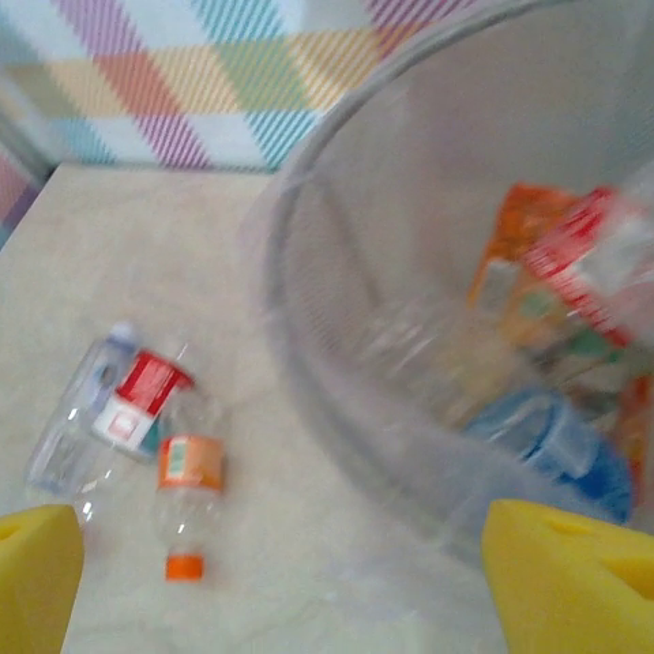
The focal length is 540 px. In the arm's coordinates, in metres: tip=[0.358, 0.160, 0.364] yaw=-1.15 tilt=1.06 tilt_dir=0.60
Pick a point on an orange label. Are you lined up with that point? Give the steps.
Orange label: at (191, 459)
Going straight down, the gripper lands at: (434, 637)
Error right in the picture ≈ -0.171 m
Error up in the picture ≈ 0.130 m
Picture right, in the arm's axes = (cos(yaw), sin(yaw)) = (cos(-1.15), sin(-1.15)) = (0.408, -0.913)
Picture up, in the arm's axes = (-sin(yaw), cos(yaw)) = (0.913, 0.408)
Move = error right · picture right + error up · picture up = -0.171 · (0.408, -0.913) + 0.130 · (0.913, 0.408) = (0.049, 0.209) m
Goal = tip + move = (0.358, 0.160) + (0.049, 0.209) = (0.407, 0.369) m
Distance to move = √(0.049² + 0.209²) = 0.215 m
Lined up (within 0.02 m)? 0.215 ≥ 0.02, so no
